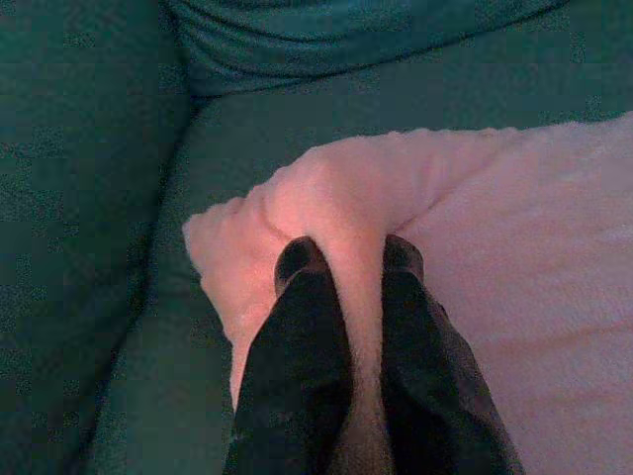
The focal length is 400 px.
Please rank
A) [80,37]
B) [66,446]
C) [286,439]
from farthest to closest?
[80,37] > [66,446] > [286,439]

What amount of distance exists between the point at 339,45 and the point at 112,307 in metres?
0.309

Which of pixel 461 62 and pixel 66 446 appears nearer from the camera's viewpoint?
pixel 66 446

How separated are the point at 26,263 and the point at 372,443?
0.209 metres

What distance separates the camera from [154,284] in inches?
10.53

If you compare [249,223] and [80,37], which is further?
[80,37]

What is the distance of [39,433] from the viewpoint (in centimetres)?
17.4

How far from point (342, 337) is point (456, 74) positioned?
36.3cm

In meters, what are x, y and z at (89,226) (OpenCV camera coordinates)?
(-0.139, -0.009, 0.242)

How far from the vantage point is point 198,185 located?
0.327 metres

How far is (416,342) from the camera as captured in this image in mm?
60

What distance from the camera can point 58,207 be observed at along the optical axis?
0.227 m

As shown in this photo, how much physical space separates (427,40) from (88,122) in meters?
0.316

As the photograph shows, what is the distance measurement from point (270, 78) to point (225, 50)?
0.051 metres

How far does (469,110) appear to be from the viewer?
0.322 m

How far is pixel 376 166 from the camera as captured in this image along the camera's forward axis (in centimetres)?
10.9

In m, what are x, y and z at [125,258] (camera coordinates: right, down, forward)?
(-0.126, 0.012, 0.261)

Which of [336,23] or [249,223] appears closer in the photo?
[249,223]

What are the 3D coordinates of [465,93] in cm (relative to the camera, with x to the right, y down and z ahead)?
(12.4, -12.5, 33.9)

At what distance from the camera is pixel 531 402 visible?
8.2 centimetres

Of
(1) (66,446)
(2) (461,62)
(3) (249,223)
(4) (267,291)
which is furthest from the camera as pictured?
(2) (461,62)

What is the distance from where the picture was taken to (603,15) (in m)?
0.373

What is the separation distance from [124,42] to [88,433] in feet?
0.973
